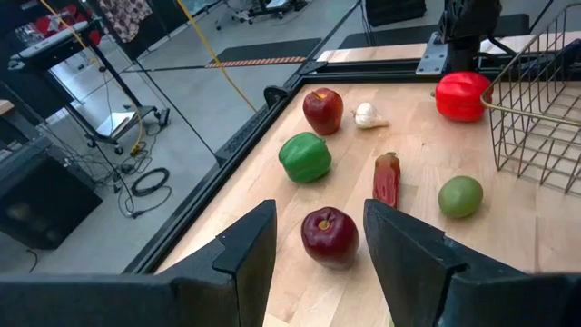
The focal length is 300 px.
Operator: Can you tell whether the green pepper is broader than 17 centimeters?
Robot: No
Operator: With the gripper opened to 4.9 centimeters, will the dark red apple at [329, 232] fit between the fingers?
Robot: No
Operator: Depth reading at the small green fruit at [460, 194]? Reply in plain English.
Robot: Looks like 36.9 centimeters.
Operator: The green pepper vs the dark red apple at [329, 232], which is nearer the lens? Reply in plain English.
Robot: The dark red apple.
Operator: Can you estimate how far the dark red apple at [329, 232] is from the green pepper at [303, 154]? Reply in plain English.
Robot: My estimate is 16.9 centimeters.
